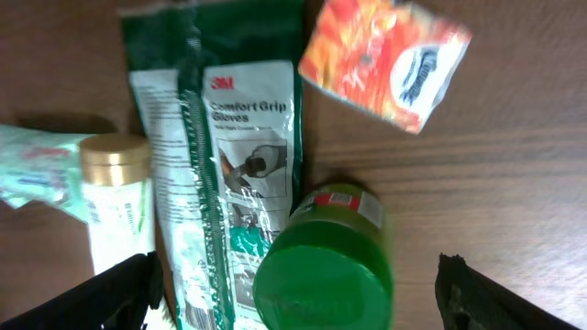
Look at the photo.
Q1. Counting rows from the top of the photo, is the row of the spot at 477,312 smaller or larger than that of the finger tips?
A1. larger

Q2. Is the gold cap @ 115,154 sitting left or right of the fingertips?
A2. left

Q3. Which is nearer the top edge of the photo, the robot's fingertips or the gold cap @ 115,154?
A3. the gold cap @ 115,154

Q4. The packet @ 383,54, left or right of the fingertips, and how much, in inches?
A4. 1.9 to the right

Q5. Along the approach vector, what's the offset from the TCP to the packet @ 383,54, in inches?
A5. 3.6

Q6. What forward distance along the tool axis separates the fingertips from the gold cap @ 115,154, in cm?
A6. 12.0

